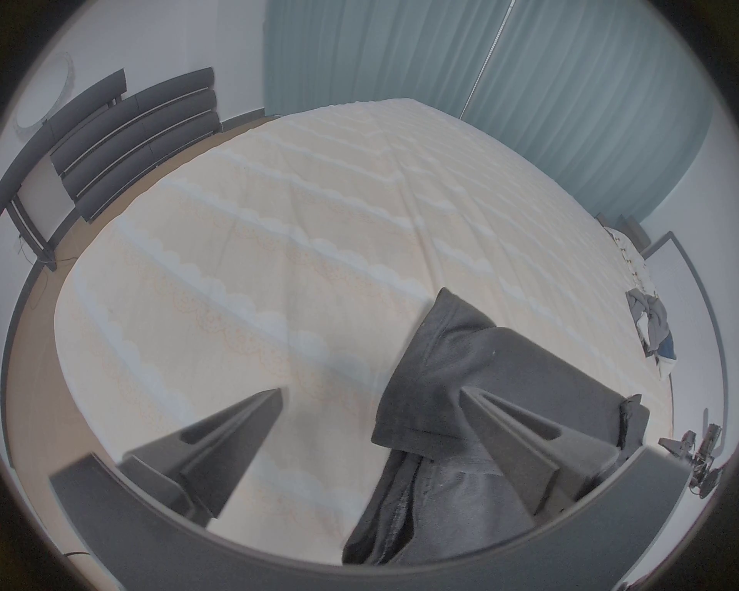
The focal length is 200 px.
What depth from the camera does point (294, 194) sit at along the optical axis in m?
0.19

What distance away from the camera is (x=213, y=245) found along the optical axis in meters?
0.14

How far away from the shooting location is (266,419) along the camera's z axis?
76mm

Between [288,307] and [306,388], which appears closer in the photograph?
[306,388]

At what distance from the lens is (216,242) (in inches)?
5.69

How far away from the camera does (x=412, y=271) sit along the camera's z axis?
172 millimetres

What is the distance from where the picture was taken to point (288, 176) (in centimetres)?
20.8

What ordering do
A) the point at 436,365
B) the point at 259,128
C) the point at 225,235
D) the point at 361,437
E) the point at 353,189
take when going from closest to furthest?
the point at 361,437 → the point at 436,365 → the point at 225,235 → the point at 353,189 → the point at 259,128

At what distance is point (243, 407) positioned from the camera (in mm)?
66

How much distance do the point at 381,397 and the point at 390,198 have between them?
8.18 inches

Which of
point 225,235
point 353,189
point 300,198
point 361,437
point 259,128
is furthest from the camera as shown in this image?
point 259,128

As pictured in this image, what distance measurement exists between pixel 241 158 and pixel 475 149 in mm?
611

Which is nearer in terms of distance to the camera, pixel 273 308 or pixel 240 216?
pixel 273 308

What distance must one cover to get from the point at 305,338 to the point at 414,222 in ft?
0.53

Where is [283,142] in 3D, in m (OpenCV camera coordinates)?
(-0.131, -0.237, 0.247)

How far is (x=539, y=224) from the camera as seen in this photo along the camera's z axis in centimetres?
31.5

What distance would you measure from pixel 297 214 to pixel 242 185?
0.09 m

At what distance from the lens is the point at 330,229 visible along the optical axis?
17.9 cm

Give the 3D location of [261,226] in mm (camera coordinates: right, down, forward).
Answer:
(-97, -64, 164)

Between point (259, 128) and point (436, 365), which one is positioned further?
point (259, 128)

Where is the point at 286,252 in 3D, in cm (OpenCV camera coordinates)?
(-6.7, -3.6, 15.6)

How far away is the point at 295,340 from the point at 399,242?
0.13 meters

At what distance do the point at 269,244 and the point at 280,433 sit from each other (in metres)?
0.14
